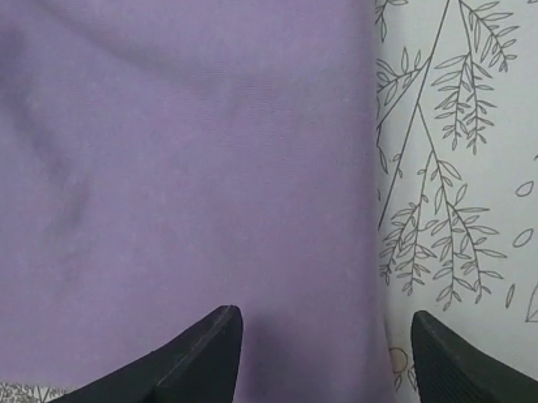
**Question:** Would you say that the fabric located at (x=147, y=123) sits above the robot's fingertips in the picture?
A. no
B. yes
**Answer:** B.

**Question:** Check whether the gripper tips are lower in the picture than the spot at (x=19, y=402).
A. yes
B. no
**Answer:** B.

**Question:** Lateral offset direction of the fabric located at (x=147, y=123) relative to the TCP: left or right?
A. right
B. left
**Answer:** B.

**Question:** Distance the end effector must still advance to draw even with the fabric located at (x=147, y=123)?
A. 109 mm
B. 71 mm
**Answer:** B.

